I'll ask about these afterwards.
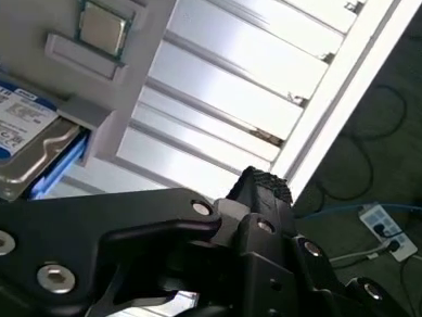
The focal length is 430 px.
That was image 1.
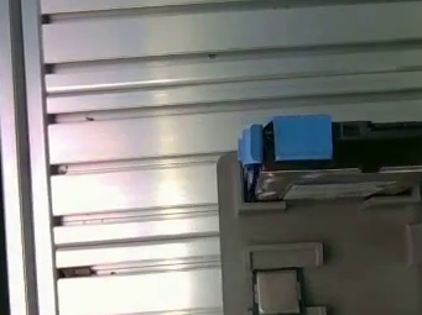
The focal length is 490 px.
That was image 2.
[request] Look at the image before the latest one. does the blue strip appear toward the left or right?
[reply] left
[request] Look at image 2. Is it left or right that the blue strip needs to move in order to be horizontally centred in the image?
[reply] left
